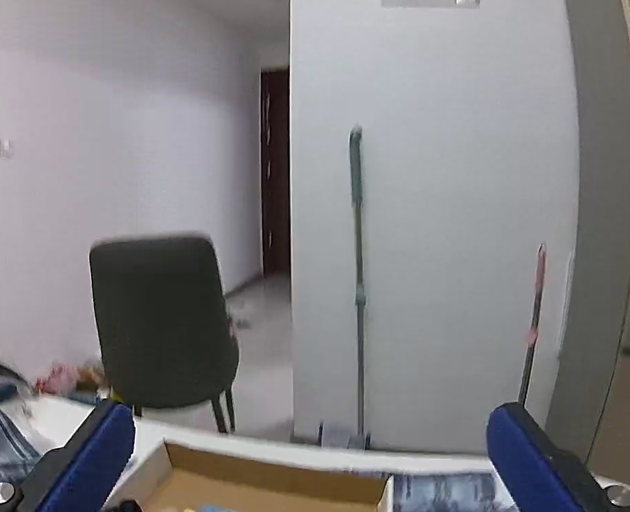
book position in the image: No book in view.
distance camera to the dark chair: 107 centimeters.
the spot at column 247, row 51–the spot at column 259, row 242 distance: 194 centimeters.
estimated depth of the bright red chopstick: Not in view.
